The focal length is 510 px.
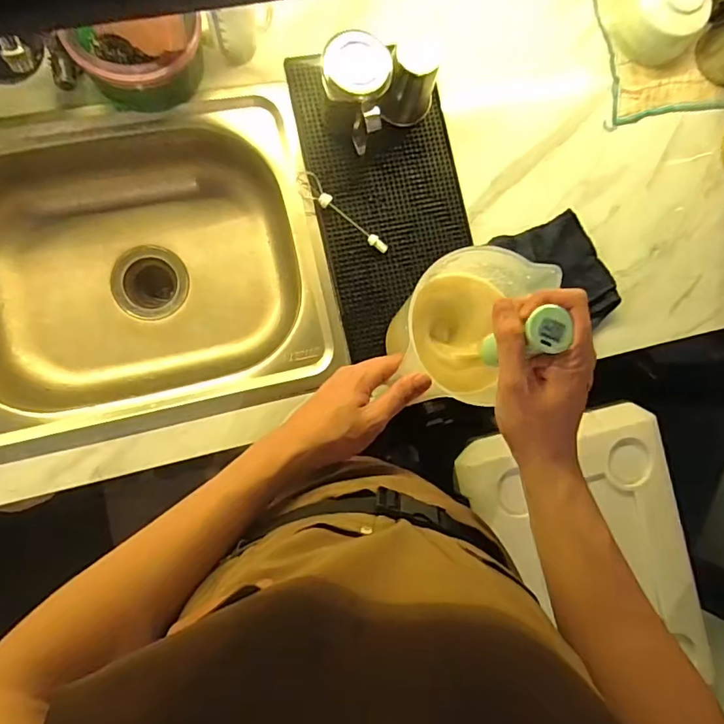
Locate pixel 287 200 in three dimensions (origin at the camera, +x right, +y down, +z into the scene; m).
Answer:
(-0.096, -0.207, 0.652)

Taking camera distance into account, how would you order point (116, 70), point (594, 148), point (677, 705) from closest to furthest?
point (677, 705)
point (116, 70)
point (594, 148)

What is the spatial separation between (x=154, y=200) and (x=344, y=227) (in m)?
0.298

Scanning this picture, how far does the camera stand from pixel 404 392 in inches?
17.80

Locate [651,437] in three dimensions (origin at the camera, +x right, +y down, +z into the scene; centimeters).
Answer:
(42.0, 10.9, 73.5)

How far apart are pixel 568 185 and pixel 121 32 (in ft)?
1.876

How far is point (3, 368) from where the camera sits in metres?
0.669

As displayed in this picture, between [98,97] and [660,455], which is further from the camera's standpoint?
[660,455]

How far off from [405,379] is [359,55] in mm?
378

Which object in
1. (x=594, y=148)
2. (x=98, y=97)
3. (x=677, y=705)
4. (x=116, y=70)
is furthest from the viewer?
(x=594, y=148)

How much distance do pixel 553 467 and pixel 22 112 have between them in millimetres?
697

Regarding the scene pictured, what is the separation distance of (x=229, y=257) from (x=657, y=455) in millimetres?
695

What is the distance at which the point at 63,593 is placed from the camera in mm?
334

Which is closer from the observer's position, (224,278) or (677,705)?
(677,705)

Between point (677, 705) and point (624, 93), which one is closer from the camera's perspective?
point (677, 705)

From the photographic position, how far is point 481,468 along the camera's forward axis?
680 mm

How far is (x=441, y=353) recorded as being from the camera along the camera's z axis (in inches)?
22.14

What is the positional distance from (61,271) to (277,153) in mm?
352

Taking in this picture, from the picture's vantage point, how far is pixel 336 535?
1.095 feet

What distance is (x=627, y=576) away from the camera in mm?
366

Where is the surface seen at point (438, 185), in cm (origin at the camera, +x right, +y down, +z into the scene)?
(10.4, -23.8, 68.5)

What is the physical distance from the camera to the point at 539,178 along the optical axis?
68.4cm

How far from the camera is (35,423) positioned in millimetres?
616
